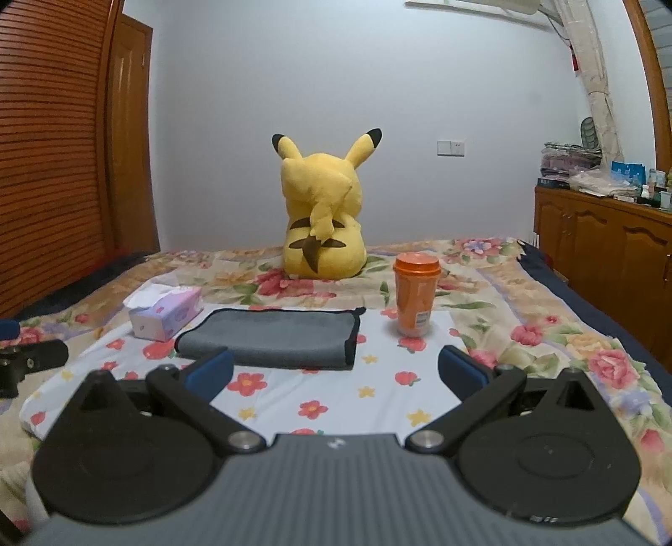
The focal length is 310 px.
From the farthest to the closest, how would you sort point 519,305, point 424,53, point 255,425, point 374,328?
point 424,53 > point 519,305 > point 374,328 > point 255,425

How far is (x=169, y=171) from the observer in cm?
182.1

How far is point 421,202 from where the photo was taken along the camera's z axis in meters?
1.78

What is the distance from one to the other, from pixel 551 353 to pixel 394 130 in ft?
5.10

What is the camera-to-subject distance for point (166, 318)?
51.1 centimetres

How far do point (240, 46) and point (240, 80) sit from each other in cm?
25.7

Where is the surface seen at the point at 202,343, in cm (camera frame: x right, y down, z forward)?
(-22.3, 11.2, 46.7)

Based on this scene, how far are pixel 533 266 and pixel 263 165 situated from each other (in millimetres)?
1550

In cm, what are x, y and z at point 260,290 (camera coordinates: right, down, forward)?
(-20.6, 4.1, 80.9)

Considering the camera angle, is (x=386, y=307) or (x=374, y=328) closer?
(x=374, y=328)

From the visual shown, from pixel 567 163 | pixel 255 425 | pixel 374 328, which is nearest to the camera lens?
pixel 255 425

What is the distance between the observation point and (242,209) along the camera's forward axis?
6.139ft

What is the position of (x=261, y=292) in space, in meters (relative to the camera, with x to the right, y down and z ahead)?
(-0.202, 0.045, 0.797)

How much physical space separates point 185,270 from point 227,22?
1.74m

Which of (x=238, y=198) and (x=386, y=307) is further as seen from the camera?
(x=238, y=198)

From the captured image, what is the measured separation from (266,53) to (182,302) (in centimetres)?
172.7

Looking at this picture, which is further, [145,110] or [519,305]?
[145,110]

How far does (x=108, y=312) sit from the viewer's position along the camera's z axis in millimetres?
634

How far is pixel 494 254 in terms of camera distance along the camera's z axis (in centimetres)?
98.0

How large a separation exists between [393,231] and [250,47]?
4.927ft

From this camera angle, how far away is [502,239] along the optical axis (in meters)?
1.05

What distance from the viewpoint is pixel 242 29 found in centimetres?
146.7

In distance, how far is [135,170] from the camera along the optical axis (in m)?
1.64
